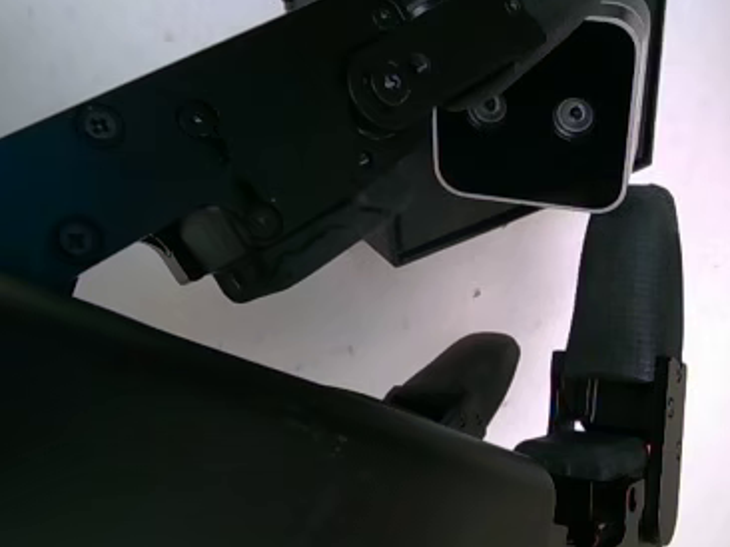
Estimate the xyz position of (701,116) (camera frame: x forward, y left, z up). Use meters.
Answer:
(0.269, -0.122, 0.057)

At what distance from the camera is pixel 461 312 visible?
25.5 centimetres

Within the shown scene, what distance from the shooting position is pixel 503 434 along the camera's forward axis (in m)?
0.29

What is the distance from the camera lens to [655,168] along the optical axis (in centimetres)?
27.0

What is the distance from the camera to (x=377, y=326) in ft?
0.79

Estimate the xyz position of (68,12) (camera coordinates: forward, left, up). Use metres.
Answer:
(0.165, 0.058, 0.052)

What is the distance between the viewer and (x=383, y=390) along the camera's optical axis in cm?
25.3

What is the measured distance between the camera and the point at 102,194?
7.6 centimetres

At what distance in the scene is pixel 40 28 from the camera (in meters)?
0.17

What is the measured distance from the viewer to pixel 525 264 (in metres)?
0.26

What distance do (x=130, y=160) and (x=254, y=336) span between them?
147mm

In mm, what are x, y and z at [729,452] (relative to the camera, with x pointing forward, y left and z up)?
(401, -197, -98)

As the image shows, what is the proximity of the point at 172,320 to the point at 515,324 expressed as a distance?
118 mm

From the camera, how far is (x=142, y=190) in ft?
0.26
